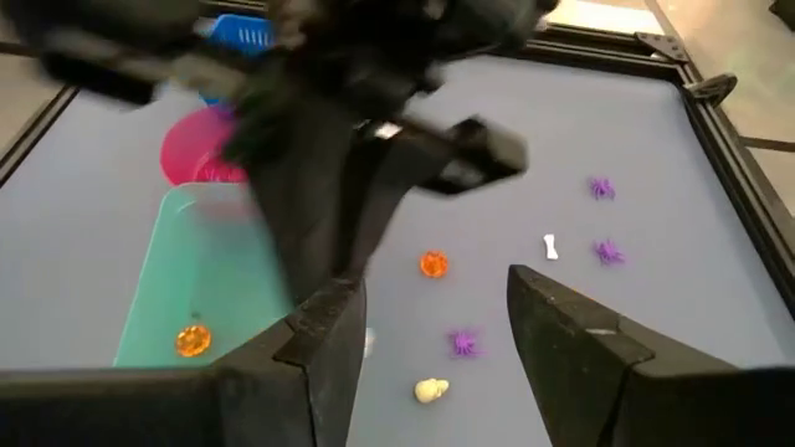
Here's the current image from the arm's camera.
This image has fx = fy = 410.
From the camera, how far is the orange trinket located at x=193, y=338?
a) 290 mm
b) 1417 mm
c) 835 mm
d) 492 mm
a
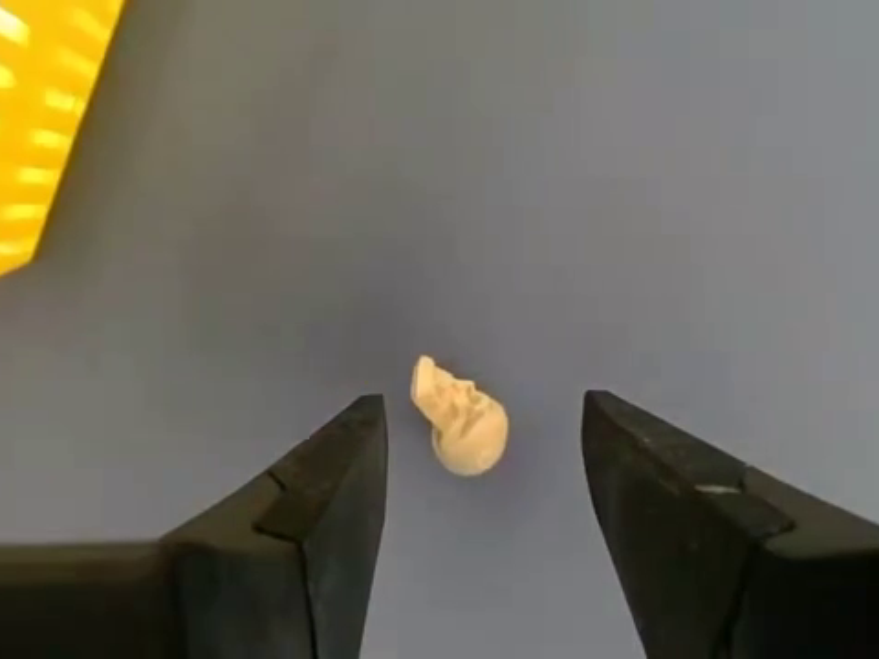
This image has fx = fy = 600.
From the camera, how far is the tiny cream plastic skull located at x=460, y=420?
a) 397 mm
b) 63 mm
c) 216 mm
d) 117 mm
d
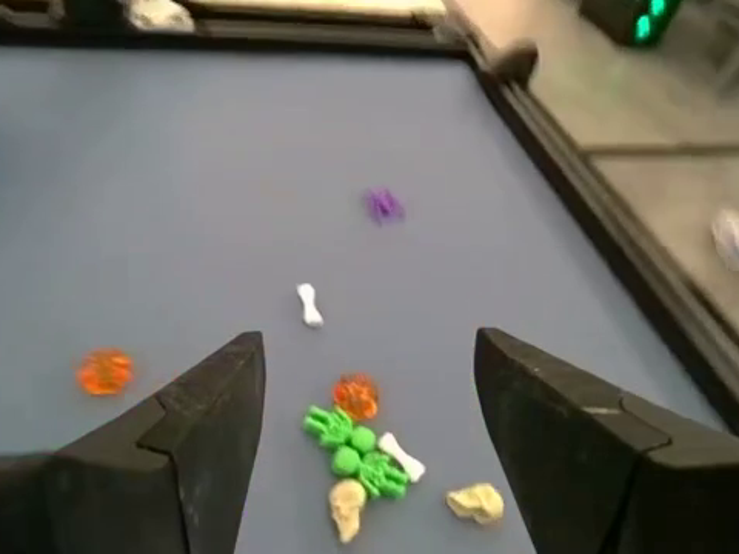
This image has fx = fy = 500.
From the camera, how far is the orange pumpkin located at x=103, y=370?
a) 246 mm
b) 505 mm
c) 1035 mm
a
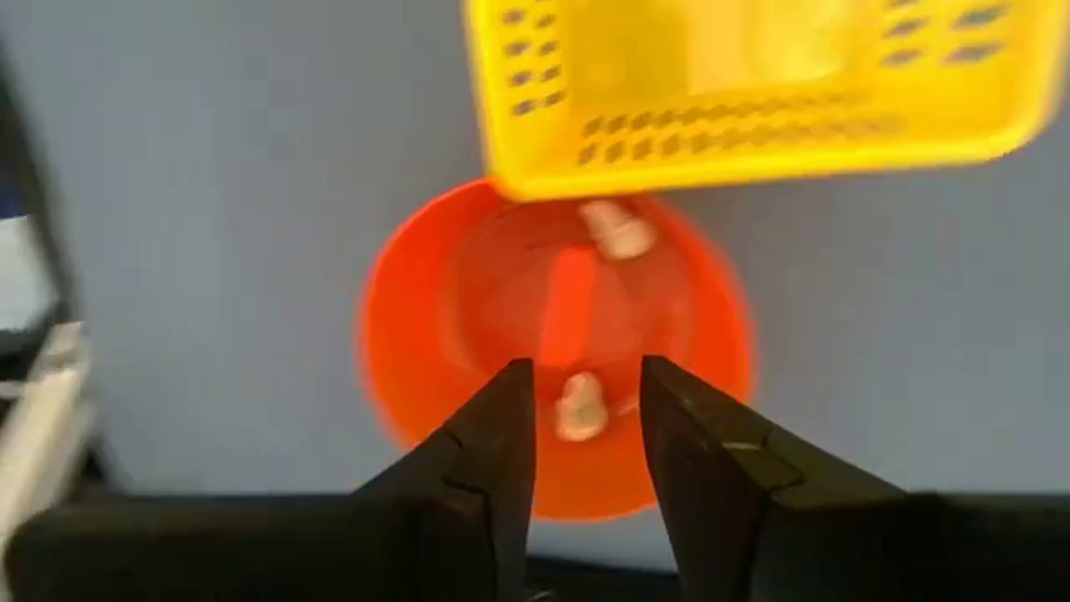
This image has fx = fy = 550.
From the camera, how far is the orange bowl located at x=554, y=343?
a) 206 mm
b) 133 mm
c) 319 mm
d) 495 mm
a
